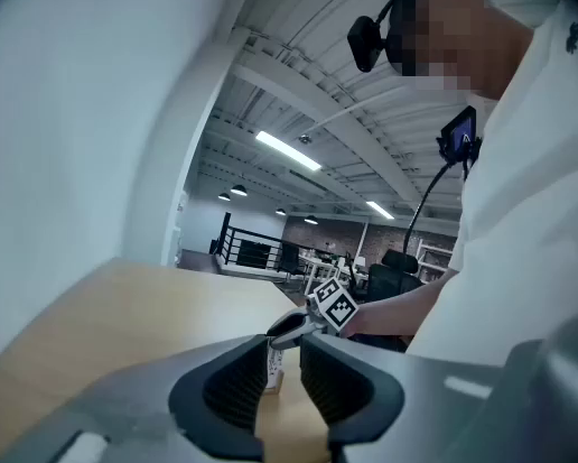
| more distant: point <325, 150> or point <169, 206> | Point <325, 150> |
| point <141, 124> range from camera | 641mm |
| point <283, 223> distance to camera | 5202mm |
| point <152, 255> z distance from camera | 938mm |
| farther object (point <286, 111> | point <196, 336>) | Point <286, 111> |
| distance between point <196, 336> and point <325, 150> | 3540mm |
